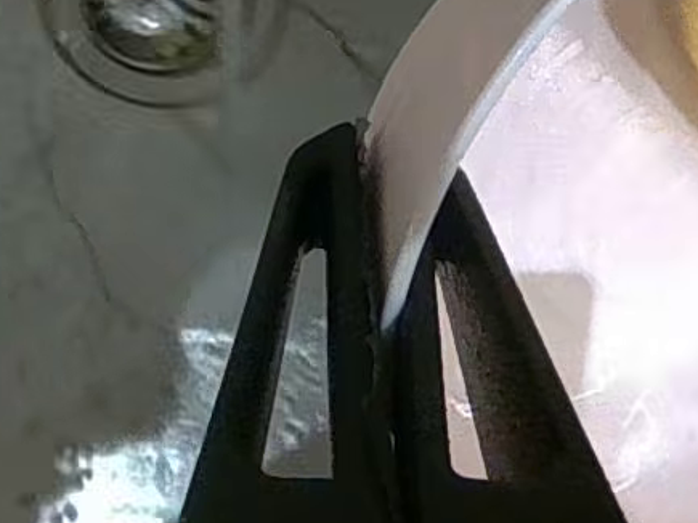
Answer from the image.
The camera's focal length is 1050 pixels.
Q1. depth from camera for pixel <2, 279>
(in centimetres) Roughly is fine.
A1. 47

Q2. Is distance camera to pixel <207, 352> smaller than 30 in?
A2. Yes.

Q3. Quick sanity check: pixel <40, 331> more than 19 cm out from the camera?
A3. Yes.

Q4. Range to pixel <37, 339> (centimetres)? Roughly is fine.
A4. 46

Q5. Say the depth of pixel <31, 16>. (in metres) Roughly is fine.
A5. 0.49

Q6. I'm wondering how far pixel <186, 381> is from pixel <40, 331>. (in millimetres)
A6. 70

